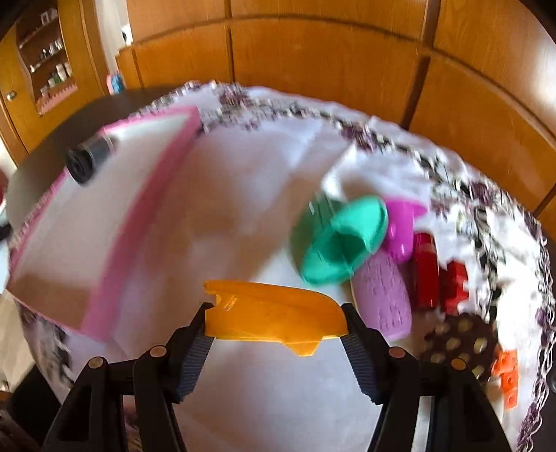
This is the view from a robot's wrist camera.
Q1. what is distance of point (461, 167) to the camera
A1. 10.5 inches, roughly.

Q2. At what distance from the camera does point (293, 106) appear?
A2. 13.2 inches.

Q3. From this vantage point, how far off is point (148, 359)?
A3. That's 2.5 inches.

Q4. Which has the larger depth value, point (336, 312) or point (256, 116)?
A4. That's point (256, 116).

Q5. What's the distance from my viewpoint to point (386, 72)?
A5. Approximately 11.9 inches.

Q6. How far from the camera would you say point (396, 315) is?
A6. I'd estimate 5.0 inches.

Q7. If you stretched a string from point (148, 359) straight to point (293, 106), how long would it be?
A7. That's roughly 14.7 inches.

